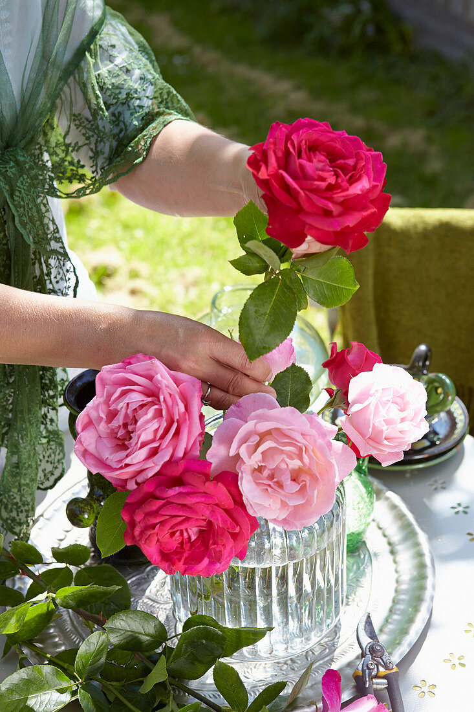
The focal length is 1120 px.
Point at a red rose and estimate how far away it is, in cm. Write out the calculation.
Pixel: (319, 184)
Edges: (260, 143), (376, 227)
Apparent size = sqrt((376 - 260)^2 + (227 - 143)^2) = 143 px
Actual size: about 10.8 cm
Distance = focal length * actual size / apparent size = 1120 * 10.8 / 143 = 84.6 cm
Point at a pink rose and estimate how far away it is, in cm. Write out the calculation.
Pixel: (281, 460)
Edges: (226, 415), (333, 501)
Apparent size = sqrt((333 - 226)^2 + (501 - 415)^2) = 137 px
Actual size: about 10.4 cm
Distance = focal length * actual size / apparent size = 1120 * 10.4 / 137 = 85.0 cm
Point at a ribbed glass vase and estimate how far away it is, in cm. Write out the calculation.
Pixel: (276, 586)
Edges: (179, 629), (344, 555)
Apparent size = sqrt((344 - 179)^2 + (629 - 555)^2) = 181 px
Actual size: about 16.5 cm
Distance = focal length * actual size / apparent size = 1120 * 16.5 / 181 = 102.1 cm
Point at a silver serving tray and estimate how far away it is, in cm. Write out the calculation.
Pixel: (368, 588)
Edges: (19, 588), (431, 599)
Apparent size = sqrt((431 - 19)^2 + (599 - 588)^2) = 412 px
Actual size: about 41.1 cm
Distance = focal length * actual size / apparent size = 1120 * 41.1 / 412 = 111.7 cm
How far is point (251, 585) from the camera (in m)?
1.008
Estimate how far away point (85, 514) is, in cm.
108.7
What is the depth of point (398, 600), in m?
1.101
